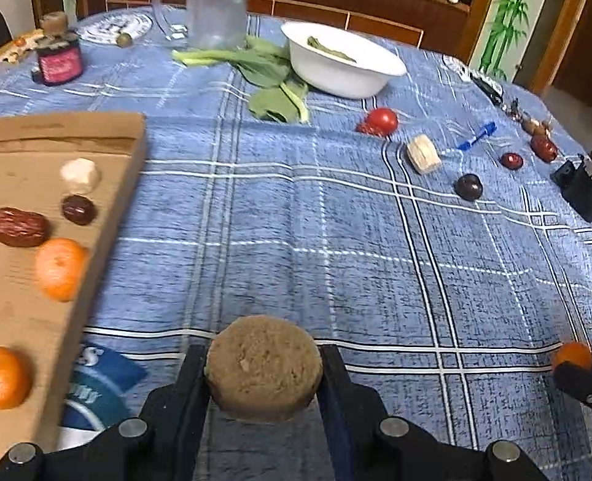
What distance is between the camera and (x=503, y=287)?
267 mm

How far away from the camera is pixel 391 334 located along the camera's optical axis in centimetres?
22.4

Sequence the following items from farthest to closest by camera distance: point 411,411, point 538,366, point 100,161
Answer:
point 100,161, point 538,366, point 411,411

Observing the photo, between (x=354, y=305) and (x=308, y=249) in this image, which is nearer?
(x=354, y=305)

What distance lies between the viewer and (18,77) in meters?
0.362

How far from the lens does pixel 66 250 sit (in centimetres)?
18.5

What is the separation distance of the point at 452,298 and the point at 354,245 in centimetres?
8.1

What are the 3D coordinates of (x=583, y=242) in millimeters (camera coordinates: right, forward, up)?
(320, 329, 2)

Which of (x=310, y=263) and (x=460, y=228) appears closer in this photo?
(x=310, y=263)

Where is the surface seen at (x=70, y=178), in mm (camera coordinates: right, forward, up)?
(-165, 241, 48)

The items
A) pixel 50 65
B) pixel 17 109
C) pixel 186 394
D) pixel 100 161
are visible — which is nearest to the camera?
pixel 186 394

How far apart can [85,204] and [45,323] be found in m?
0.088

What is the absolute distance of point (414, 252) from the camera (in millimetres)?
274

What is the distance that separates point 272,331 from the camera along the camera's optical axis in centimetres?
10.2

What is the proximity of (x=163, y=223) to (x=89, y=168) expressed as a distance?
0.076m

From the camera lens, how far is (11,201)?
0.237 meters

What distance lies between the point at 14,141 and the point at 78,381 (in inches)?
9.55

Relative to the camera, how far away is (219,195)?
0.278 meters

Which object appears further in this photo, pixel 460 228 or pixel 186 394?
pixel 460 228

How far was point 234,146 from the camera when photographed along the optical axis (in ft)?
1.051

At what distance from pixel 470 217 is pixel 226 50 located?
35.4cm

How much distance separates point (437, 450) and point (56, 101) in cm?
44.5

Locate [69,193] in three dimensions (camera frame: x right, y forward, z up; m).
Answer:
(-0.174, 0.252, 0.038)
